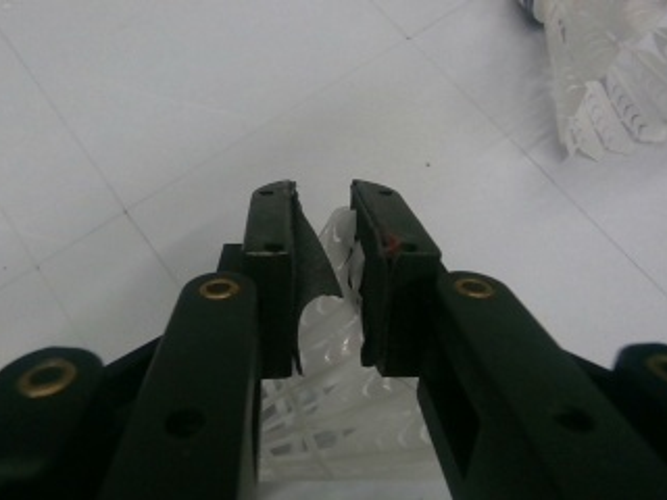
[request] How far does the camera sit from the point at (311, 69)? Use millimetres.
[reply] 165
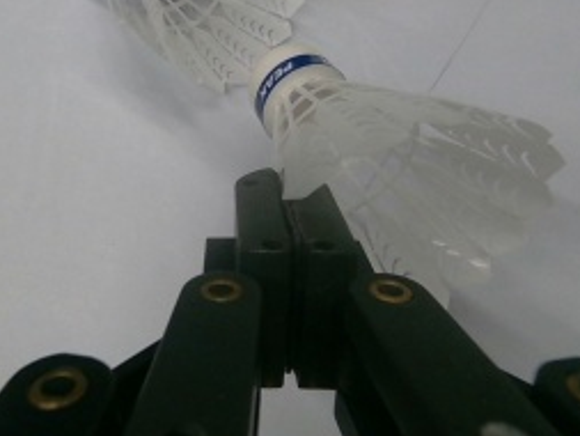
[request] How far does the camera sit from the point at (317, 421)? Use millimetres.
[reply] 144
